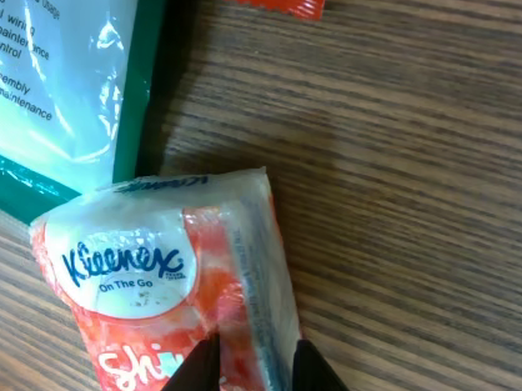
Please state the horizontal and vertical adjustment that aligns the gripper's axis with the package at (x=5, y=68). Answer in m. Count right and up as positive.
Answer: -0.061, 0.062
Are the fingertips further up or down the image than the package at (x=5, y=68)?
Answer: down
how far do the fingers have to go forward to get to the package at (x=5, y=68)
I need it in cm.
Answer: 3.1
